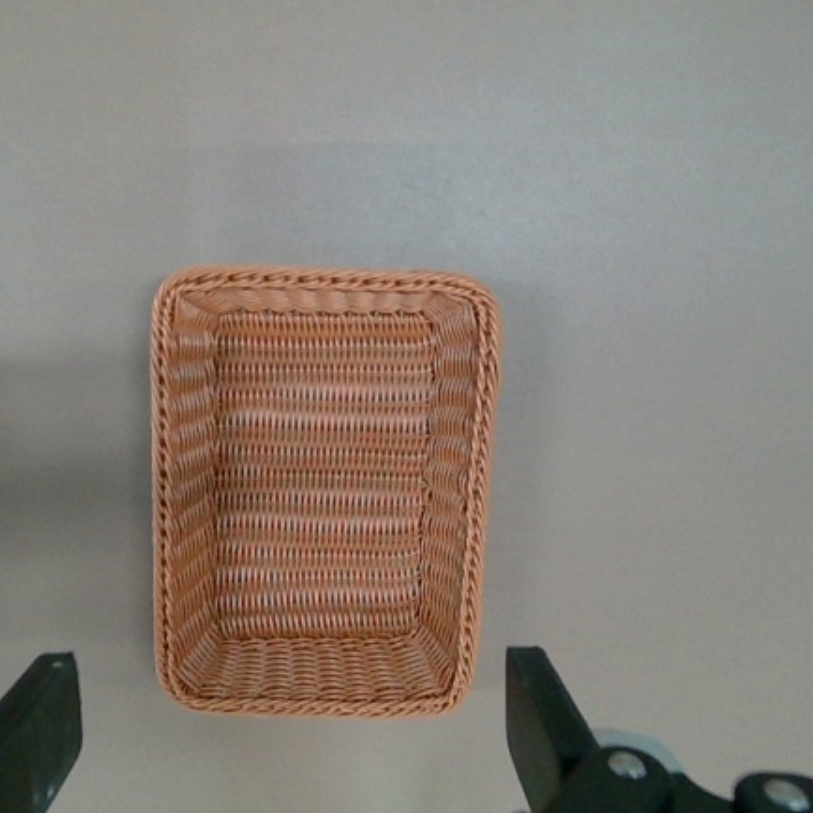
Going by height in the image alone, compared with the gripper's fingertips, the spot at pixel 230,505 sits higher.
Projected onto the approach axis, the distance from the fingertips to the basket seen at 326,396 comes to 416 millimeters.
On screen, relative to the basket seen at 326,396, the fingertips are lower.
